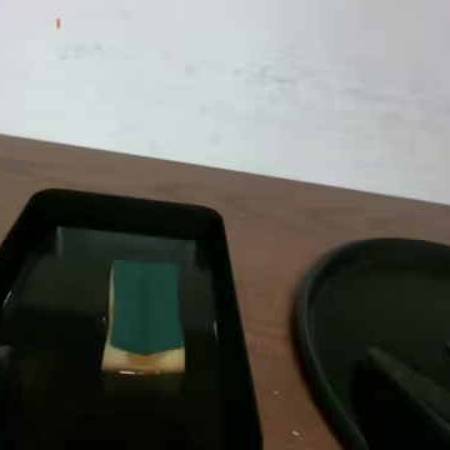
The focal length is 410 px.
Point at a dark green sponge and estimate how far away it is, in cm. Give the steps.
Pixel: (148, 330)
Endpoints: (112, 306), (177, 309)
Apparent span = √((177 − 112)² + (309 − 306)²) = 65 px
Real span ≈ 4.8 cm
Distance from the camera = focal length × real span / apparent span = 410 × 4.8 / 65 = 30.3 cm
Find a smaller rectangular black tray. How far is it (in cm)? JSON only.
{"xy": [33, 310], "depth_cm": 31.2}
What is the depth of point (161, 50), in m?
0.530
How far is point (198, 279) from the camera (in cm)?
37.4
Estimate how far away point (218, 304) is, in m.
0.346
